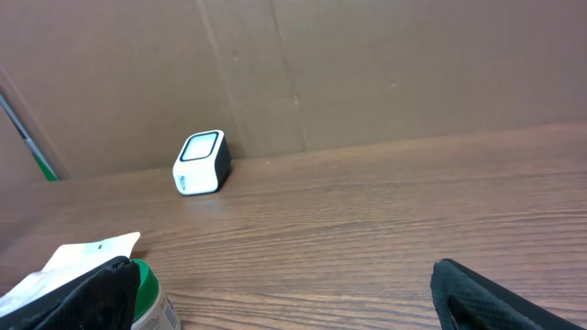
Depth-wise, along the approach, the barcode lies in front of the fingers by 0.129 m.
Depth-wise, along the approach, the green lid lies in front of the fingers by 0.119 m.
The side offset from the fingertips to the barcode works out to 0.119 m left.
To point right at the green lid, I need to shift 0.128 m left and 0.143 m down.
